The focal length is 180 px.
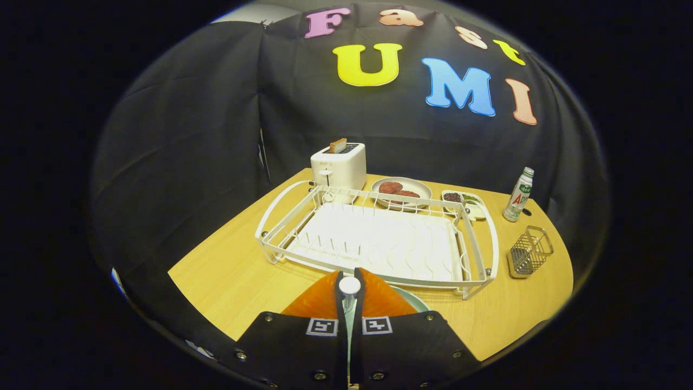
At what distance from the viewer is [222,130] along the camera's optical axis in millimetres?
586

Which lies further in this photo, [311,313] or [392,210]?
[392,210]

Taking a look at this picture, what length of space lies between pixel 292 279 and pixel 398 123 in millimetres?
742

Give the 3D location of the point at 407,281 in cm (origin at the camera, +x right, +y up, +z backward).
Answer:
(7.9, -12.9, -21.9)

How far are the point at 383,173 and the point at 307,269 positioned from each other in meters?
0.636

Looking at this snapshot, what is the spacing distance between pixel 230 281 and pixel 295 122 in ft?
2.630

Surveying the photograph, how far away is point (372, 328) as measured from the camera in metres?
0.060

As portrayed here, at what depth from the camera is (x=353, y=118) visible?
707 mm

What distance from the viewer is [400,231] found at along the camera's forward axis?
0.390 meters

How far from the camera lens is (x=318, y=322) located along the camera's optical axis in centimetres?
6.5

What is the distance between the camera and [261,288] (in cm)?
25.0

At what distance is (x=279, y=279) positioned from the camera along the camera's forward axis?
273 mm

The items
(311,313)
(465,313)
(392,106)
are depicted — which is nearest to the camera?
(311,313)

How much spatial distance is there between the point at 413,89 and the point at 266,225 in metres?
0.798

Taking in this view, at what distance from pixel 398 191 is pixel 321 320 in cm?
53.8

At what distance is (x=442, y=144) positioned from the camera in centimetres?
67.1

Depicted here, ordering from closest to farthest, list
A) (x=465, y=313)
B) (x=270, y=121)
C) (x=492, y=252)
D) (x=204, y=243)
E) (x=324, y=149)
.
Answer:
1. (x=465, y=313)
2. (x=492, y=252)
3. (x=204, y=243)
4. (x=324, y=149)
5. (x=270, y=121)

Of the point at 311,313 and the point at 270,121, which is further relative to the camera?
the point at 270,121

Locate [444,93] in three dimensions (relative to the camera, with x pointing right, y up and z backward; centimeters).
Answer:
(39.6, 53.2, -54.1)

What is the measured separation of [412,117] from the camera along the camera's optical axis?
0.645 m

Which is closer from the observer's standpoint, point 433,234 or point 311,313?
point 311,313

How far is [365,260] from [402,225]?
0.146 metres

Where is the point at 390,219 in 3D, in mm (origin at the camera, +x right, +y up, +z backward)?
(95, -50, -429)
